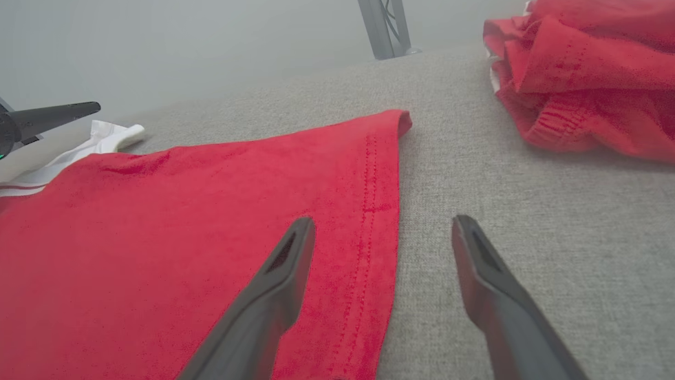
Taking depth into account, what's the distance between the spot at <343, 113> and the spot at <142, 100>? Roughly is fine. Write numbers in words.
twenty-nine inches
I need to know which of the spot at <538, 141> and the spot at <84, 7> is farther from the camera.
the spot at <84, 7>
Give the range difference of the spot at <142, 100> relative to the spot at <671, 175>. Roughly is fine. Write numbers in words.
twenty-seven inches
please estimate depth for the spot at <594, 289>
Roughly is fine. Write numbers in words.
four inches
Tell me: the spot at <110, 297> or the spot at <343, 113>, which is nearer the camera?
the spot at <110, 297>
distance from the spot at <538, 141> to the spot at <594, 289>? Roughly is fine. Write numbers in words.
three inches
